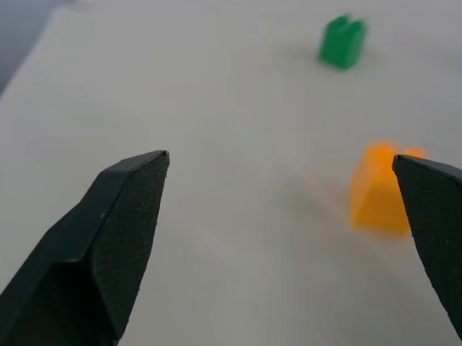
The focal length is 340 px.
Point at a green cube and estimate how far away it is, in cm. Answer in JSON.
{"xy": [345, 35], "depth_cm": 29.8}
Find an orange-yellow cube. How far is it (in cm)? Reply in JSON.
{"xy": [369, 213], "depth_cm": 16.9}
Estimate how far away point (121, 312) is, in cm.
6.7
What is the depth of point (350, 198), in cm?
18.8
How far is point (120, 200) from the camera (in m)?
0.07
